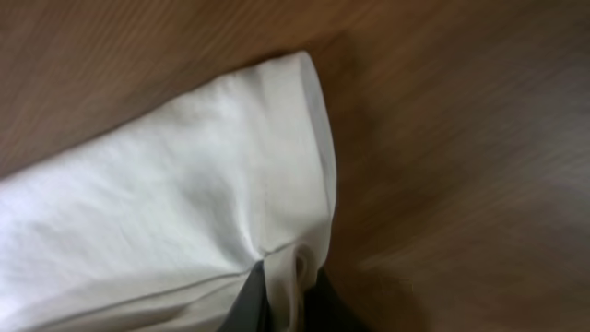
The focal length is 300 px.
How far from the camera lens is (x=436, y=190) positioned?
84mm

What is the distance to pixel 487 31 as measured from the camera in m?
0.07

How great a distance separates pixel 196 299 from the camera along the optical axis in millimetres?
111

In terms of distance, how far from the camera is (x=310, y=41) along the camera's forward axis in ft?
0.26

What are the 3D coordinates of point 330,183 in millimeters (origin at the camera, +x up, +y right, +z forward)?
(-6, 11, 89)

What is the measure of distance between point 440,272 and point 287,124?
0.07 m

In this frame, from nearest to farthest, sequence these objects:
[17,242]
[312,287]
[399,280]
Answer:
1. [312,287]
2. [399,280]
3. [17,242]

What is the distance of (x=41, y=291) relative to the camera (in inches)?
4.82

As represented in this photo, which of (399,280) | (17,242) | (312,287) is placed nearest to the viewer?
(312,287)

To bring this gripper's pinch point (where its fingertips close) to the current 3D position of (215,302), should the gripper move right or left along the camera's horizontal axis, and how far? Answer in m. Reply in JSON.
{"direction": "left", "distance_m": 0.028}

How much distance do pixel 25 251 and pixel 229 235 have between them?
8.8cm

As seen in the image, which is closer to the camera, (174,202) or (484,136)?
(484,136)

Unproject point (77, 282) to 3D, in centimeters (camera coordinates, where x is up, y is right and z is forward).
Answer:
(-4.6, -8.5, 11.7)

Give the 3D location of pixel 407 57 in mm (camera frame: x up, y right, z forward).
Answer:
(28, 30, 76)

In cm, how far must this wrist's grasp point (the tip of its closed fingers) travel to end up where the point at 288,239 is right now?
1.1

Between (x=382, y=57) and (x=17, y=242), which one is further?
(x=17, y=242)

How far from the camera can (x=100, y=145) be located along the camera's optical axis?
3.92 inches

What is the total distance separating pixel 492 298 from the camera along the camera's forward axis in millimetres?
89

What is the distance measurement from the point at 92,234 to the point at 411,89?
0.12 metres

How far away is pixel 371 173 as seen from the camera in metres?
0.09

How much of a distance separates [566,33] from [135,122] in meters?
0.12

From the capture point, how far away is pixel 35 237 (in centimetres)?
11.5

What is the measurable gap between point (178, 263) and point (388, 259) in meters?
0.07

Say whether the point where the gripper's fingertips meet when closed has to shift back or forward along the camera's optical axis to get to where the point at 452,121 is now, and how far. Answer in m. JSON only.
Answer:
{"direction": "back", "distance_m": 0.017}

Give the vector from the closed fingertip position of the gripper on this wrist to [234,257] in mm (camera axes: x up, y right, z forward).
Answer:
(3, -19, 6)

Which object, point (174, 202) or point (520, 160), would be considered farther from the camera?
point (174, 202)

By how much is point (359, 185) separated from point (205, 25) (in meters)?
0.06
